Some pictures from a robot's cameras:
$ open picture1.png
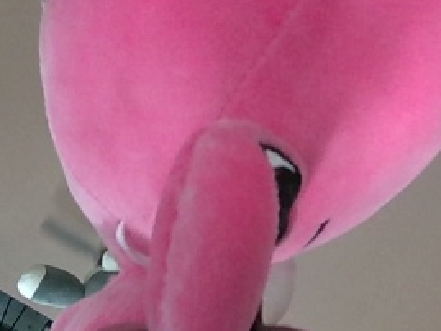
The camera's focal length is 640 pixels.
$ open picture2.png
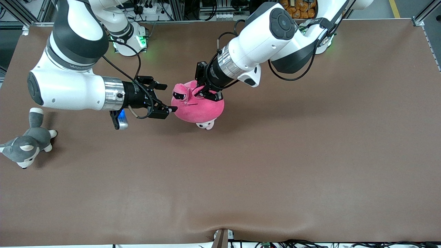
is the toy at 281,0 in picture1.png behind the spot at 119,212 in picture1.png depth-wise No
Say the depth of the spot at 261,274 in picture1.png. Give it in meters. ~0.122 metres
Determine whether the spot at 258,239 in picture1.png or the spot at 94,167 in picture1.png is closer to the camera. The spot at 258,239 in picture1.png
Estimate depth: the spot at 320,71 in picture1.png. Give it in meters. ~0.138 metres
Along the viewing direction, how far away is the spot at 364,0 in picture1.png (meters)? ~0.140 metres
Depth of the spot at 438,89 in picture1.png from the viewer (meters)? ~0.153 metres
